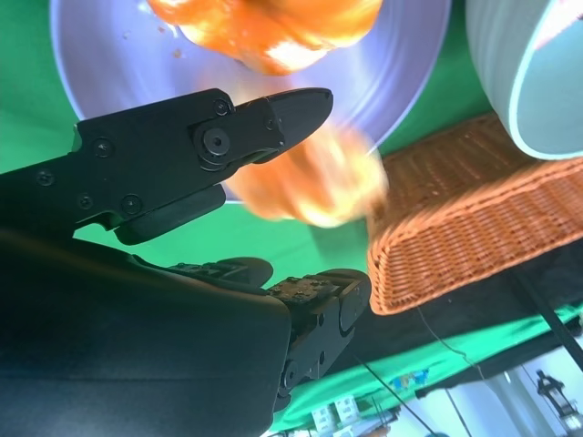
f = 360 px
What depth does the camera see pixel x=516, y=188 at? 0.233 m
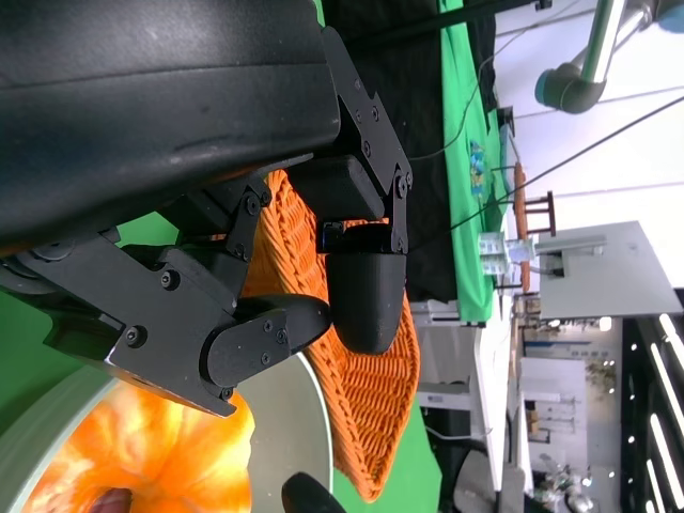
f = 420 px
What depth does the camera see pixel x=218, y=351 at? 0.092 m
